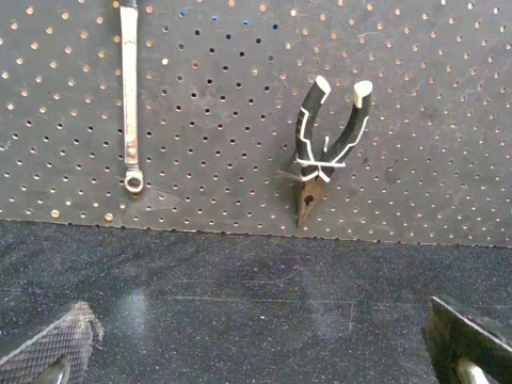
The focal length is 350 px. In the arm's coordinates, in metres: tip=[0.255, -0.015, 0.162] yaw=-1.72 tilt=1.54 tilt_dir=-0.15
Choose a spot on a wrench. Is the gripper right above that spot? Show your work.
Wrench: at (130, 96)
Going straight down, the gripper lands: below the image
Offset right in the image ≈ -0.118 m
Offset up in the image ≈ 0.226 m
Image right, in the arm's axes = (cos(yaw), sin(yaw)) = (cos(-1.72), sin(-1.72)) = (-0.149, -0.989)
Image up, in the arm's axes = (-sin(yaw), cos(yaw)) = (0.989, -0.149)
Move = offset right × image right + offset up × image up = -0.118 × (-0.149, -0.989) + 0.226 × (0.989, -0.149) = (0.241, 0.083) m
Target = tip + move = (0.255, -0.015) + (0.241, 0.083) = (0.496, 0.068) m
Distance to move = √(0.241² + 0.083²) = 0.255 m
Lined up (within 0.02 m)? 0.255 ≥ 0.02, so no
